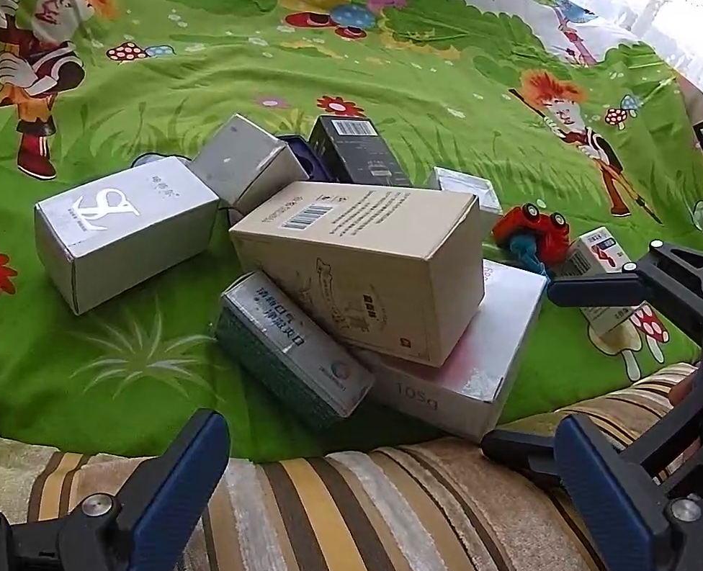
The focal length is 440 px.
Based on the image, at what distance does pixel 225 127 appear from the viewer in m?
0.220

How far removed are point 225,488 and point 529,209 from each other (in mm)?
253

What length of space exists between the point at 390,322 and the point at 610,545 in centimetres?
11.0

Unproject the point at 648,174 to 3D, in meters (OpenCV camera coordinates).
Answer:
(0.379, -0.146, 0.466)

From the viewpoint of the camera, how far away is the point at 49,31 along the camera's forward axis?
250mm

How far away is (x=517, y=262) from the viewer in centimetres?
30.3

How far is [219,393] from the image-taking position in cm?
18.6

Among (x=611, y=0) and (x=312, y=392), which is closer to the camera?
(x=312, y=392)

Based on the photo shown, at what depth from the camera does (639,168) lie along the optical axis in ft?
1.558

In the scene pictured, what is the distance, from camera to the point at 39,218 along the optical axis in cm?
15.5

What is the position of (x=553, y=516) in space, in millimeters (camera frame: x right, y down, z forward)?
(70, 83, 130)

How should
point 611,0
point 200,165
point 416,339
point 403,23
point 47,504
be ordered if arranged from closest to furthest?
point 47,504 → point 416,339 → point 200,165 → point 403,23 → point 611,0

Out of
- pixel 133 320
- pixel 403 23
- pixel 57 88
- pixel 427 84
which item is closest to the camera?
pixel 133 320

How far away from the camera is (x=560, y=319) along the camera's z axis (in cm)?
28.5

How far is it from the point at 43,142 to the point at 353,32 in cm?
36.5

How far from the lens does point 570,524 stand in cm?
12.7

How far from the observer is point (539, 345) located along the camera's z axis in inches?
10.40

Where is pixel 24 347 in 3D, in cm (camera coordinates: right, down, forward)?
(-14.1, 2.6, 15.1)

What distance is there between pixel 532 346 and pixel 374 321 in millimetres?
142

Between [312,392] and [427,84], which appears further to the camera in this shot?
[427,84]

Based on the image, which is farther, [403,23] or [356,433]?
[403,23]

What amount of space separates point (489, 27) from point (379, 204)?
0.511m

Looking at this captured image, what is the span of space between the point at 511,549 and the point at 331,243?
0.401 ft
